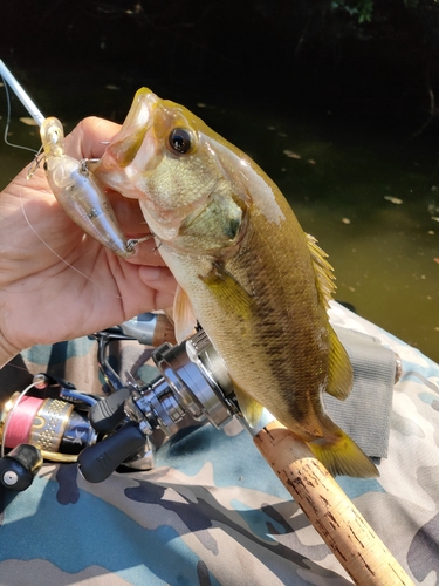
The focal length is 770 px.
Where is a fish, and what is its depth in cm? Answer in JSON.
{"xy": [239, 271], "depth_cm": 34.5}
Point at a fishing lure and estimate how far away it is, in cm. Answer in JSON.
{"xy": [81, 192], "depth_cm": 32.3}
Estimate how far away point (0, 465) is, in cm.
37.4
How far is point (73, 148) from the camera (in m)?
0.365
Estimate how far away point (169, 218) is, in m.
0.334
